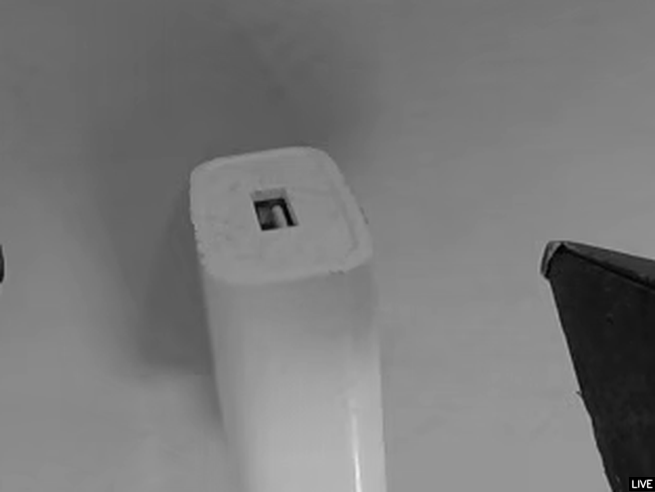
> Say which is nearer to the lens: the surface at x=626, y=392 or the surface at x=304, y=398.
the surface at x=626, y=392
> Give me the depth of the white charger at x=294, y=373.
Roughly 111mm from the viewpoint.
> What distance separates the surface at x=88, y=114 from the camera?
Somewhere near 121mm.
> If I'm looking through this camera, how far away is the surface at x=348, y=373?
Its depth is about 113mm.
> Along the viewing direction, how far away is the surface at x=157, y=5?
Estimated at 115mm.
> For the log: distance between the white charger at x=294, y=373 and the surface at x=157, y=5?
Close to 55mm.
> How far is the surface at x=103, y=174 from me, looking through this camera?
Roughly 126mm from the viewpoint.
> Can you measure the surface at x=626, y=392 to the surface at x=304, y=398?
40mm
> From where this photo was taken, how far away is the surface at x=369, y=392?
Roughly 116mm from the viewpoint.
